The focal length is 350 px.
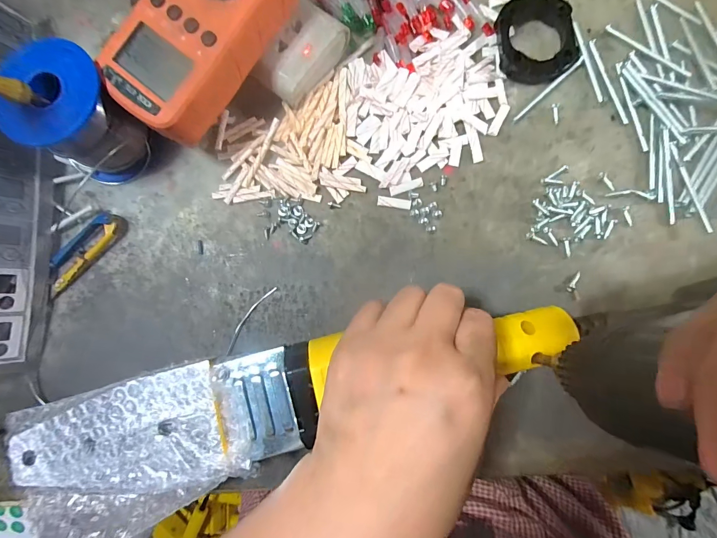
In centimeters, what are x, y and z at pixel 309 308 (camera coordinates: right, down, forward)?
(-3.4, 2.7, 24.0)

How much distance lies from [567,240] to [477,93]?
0.383 ft

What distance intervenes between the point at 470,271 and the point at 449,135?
96 millimetres

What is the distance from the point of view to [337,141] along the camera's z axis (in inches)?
9.63

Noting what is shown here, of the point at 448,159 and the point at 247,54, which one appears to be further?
the point at 448,159

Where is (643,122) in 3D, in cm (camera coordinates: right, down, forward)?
(18.9, -9.7, 24.1)

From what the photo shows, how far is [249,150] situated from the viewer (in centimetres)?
24.7

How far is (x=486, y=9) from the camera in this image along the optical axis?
253 mm

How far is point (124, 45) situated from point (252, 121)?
0.085 metres

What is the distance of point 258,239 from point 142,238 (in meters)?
0.088

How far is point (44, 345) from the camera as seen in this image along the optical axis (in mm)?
242

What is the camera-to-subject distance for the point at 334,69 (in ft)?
0.824

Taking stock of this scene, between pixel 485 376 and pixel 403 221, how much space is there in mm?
126

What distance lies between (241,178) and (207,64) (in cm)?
7.4

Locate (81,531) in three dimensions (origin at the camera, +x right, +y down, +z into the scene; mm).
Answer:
(-158, 149, 193)

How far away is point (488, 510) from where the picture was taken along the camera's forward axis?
0.315 m

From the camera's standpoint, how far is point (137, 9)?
0.198 m

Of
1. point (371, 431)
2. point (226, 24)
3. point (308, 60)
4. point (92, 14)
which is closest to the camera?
point (371, 431)

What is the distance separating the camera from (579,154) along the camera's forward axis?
0.801 feet

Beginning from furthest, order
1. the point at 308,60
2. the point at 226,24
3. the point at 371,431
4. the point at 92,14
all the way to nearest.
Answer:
1. the point at 92,14
2. the point at 308,60
3. the point at 226,24
4. the point at 371,431

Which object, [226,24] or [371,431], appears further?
[226,24]

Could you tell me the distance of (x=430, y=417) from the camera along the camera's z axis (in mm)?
140

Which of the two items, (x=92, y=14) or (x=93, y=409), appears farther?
(x=92, y=14)
